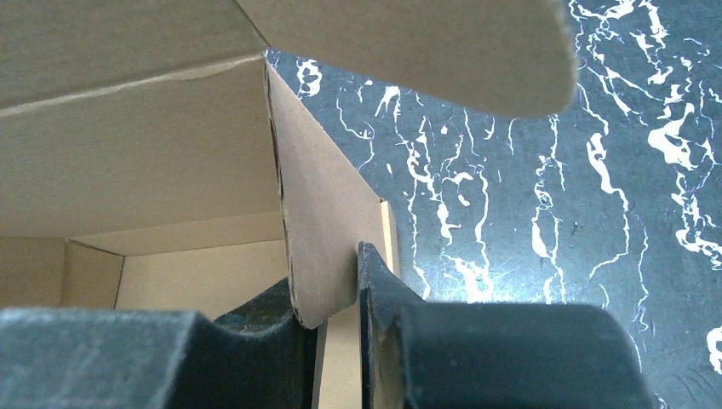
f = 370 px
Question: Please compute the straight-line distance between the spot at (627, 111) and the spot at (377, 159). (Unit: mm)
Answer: That's roughly 211 mm.

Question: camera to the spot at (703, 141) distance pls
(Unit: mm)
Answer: Approximately 282 mm.

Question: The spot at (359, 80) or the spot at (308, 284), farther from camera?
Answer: The spot at (359, 80) is farther.

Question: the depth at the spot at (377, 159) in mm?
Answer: About 329 mm from the camera.

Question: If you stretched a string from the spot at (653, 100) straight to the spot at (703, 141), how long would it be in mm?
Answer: About 48 mm, straight-line.

